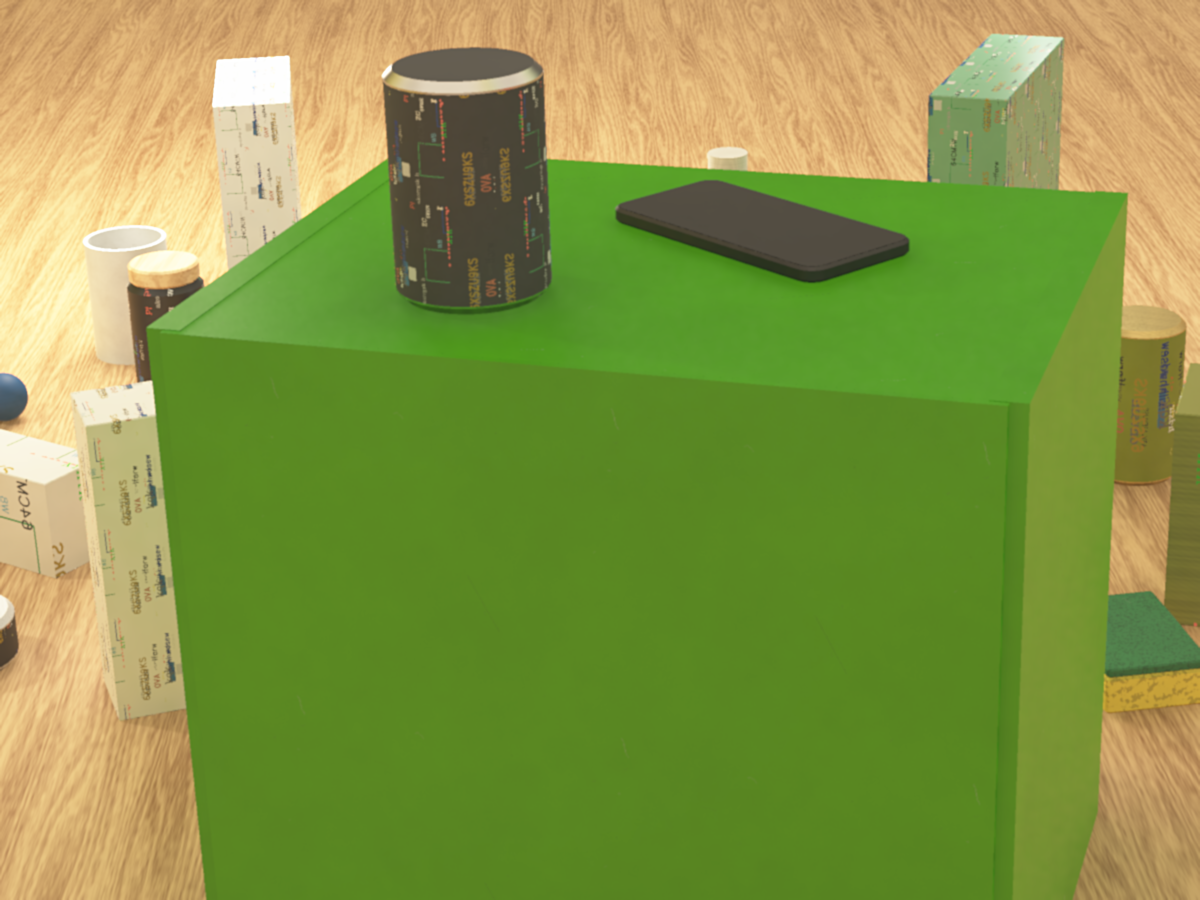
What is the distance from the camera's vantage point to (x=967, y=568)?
1.093 metres

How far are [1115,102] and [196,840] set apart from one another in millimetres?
1768

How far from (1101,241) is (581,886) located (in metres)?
0.403

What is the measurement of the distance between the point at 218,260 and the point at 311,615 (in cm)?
131.3

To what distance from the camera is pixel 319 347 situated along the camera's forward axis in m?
1.153

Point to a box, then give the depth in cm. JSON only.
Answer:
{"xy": [255, 152], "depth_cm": 218.9}

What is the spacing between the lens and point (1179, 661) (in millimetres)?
1572

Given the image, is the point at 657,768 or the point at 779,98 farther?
the point at 779,98

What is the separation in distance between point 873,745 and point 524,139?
315 mm

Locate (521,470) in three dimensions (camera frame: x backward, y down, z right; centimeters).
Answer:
(-114.4, 0.9, -3.5)

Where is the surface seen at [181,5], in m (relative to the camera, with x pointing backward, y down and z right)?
(-3.541, -0.615, -0.579)

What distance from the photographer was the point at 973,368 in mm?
1101

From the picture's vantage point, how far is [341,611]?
3.945 feet

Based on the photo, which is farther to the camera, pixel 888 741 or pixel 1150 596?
pixel 1150 596

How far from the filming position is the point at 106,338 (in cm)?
220.8

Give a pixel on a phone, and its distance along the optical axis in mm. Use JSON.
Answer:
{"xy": [763, 230], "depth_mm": 1264}

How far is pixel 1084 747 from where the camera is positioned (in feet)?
4.506

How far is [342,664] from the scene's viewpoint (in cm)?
121.4

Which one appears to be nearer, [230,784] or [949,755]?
[949,755]
